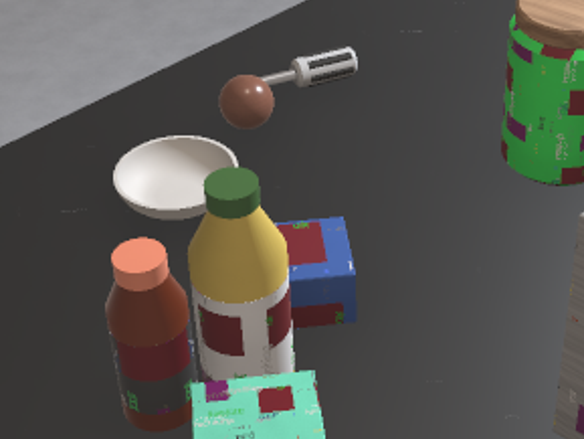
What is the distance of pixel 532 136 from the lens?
0.901m

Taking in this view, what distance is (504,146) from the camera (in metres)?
0.939

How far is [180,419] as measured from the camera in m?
0.754

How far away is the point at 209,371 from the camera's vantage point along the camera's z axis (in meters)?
0.748

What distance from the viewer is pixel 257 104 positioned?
0.972 metres

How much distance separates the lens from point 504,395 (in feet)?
2.504

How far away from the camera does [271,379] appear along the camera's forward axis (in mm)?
684

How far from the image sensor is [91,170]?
96.5cm

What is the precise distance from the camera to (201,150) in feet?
3.117
